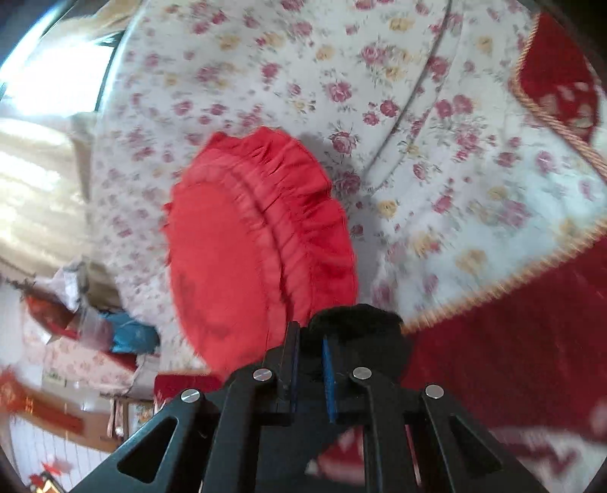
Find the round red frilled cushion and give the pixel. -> (258, 243)
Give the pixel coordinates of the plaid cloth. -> not found
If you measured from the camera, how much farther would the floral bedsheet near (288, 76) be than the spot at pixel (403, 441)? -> 176 mm
